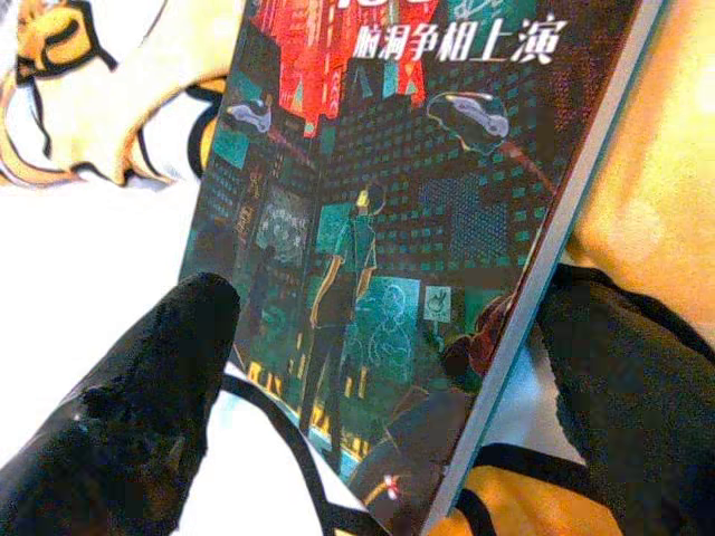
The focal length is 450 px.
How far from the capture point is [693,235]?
0.084 meters

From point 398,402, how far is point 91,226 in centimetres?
24.7

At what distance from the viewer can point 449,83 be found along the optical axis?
0.101 meters

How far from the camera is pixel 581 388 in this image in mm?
79

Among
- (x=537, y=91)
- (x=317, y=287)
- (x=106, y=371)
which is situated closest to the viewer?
(x=106, y=371)

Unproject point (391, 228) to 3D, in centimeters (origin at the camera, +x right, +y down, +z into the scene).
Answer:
(0.8, -0.8, 11.0)

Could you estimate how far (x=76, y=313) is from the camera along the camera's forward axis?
0.257 metres

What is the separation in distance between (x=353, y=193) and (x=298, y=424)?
74 millimetres

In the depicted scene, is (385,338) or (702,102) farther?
(385,338)

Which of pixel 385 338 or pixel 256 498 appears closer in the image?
pixel 385 338

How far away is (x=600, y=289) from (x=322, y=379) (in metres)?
0.078

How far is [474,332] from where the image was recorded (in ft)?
0.311

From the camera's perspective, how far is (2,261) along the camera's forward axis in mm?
372

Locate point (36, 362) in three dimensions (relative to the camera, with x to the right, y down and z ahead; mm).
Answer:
(-195, 61, 274)

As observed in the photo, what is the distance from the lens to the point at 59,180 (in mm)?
264

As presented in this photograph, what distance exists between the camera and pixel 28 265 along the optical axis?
330 millimetres

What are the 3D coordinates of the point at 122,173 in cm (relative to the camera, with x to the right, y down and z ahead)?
(-11.4, -4.3, 21.9)

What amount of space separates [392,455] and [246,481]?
0.075m

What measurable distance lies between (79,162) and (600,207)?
238 millimetres

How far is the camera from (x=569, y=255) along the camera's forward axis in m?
0.095

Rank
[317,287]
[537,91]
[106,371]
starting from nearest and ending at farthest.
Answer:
[106,371], [537,91], [317,287]

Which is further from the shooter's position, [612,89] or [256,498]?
[256,498]

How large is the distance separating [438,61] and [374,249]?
46 millimetres
